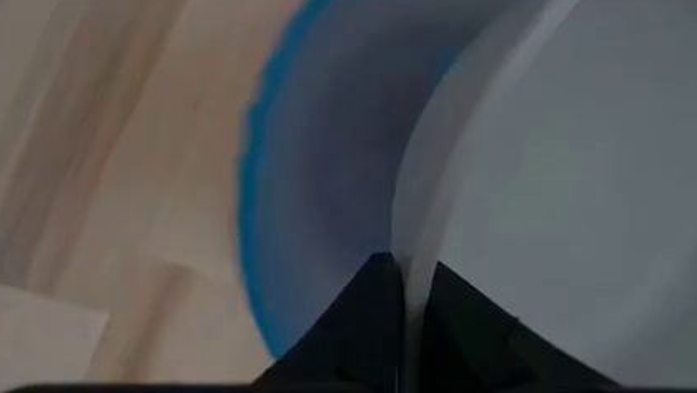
please estimate depth for pixel (40,232)
Spell it out.

eighteen centimetres

please estimate depth for pixel (684,114)
Spell it out.

fourteen centimetres

please estimate depth for pixel (370,220)
Spell it out.

twenty-two centimetres

